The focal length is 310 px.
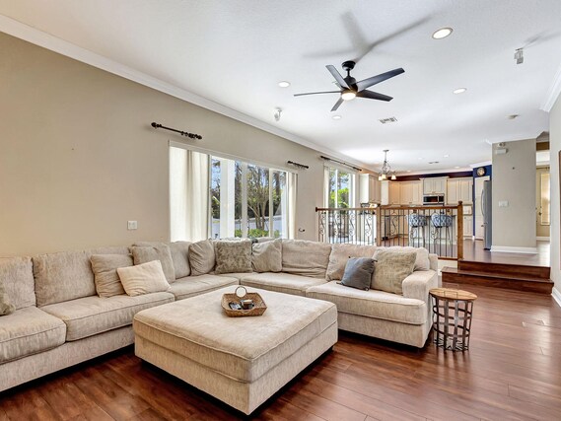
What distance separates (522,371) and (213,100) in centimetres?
474

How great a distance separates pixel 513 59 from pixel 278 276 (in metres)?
3.69

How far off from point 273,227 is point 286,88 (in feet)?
9.87

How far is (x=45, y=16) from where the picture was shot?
2653mm

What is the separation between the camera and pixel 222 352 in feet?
6.41

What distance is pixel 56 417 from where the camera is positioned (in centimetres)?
190

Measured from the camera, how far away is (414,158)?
387 inches

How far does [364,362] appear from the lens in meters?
2.70

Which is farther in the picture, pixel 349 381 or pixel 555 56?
pixel 555 56

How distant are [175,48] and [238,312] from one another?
9.05 ft

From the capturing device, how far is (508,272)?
18.6 ft

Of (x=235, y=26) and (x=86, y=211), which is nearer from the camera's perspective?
(x=235, y=26)

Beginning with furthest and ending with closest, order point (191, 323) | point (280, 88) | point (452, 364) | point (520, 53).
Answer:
point (280, 88) → point (520, 53) → point (452, 364) → point (191, 323)

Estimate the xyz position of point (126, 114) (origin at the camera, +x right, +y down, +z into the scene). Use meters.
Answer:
(-1.91, -1.18, 3.71)

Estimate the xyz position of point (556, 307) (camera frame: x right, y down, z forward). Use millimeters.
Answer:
(3768, 1324, 4342)

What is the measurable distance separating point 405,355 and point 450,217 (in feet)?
19.9

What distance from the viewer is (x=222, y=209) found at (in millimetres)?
5154

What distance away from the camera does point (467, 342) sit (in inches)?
118

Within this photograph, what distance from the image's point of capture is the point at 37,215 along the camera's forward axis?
2.95 m

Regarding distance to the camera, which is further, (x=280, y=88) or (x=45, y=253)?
(x=280, y=88)

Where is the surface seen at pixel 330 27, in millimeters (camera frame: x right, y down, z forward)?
(459, -1692, 2841)

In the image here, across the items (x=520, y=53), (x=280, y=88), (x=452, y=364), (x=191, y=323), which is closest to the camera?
(x=191, y=323)

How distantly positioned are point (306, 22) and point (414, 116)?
3591 mm
